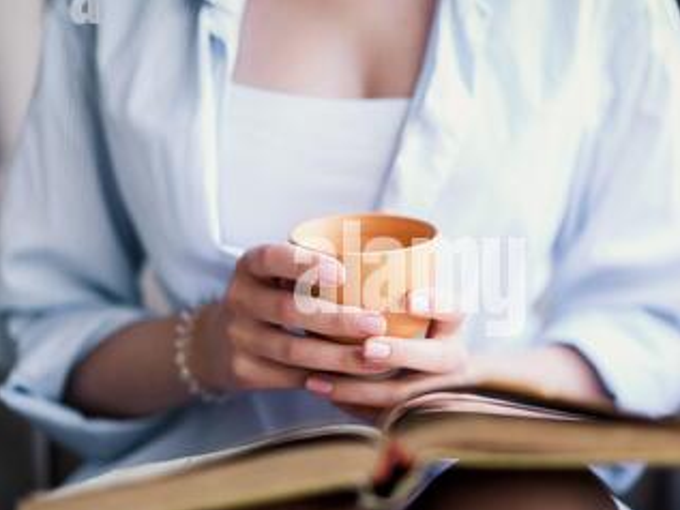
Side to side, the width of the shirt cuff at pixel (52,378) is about 0.109 m.
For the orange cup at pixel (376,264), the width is 0.078 m.
